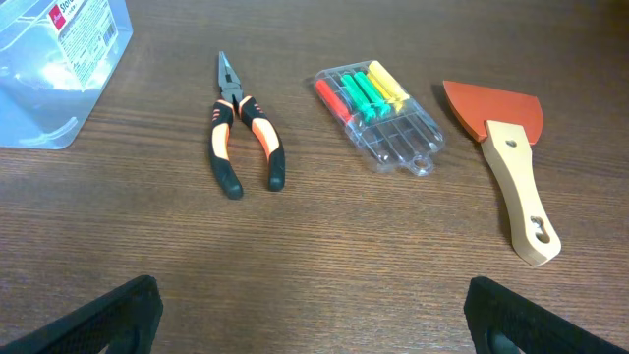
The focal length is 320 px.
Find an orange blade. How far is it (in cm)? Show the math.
Position in the image: (482, 103)
Edges: (452, 109), (541, 124)
Apparent span = √((541 - 452)² + (124 - 109)²) = 90 px
True span ≈ 8.6 cm
Depth = focal length × true span / apparent span = 320 × 8.6 / 90 = 30.6 cm
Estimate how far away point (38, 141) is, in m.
0.229
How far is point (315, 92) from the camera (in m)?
0.306
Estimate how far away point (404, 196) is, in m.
0.248
